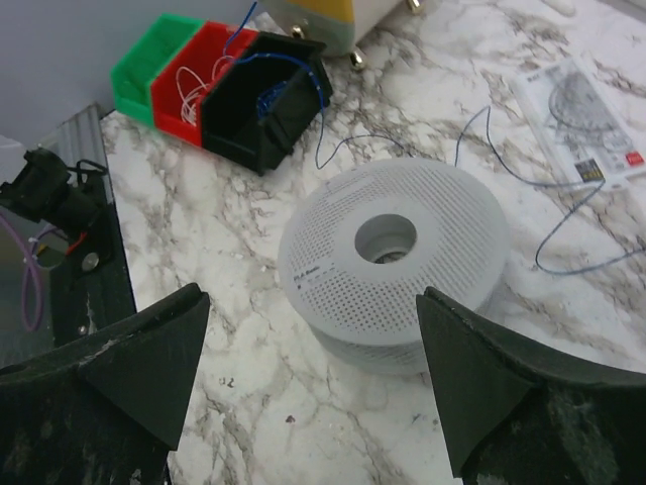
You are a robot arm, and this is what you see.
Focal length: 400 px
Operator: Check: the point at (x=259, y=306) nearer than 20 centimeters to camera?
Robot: Nope
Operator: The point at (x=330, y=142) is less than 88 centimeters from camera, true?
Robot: Yep
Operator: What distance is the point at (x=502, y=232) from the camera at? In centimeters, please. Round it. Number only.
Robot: 33
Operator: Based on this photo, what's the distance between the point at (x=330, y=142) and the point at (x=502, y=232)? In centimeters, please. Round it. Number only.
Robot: 27
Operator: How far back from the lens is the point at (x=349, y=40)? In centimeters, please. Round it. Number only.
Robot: 51
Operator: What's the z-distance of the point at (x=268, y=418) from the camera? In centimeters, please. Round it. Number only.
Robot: 39
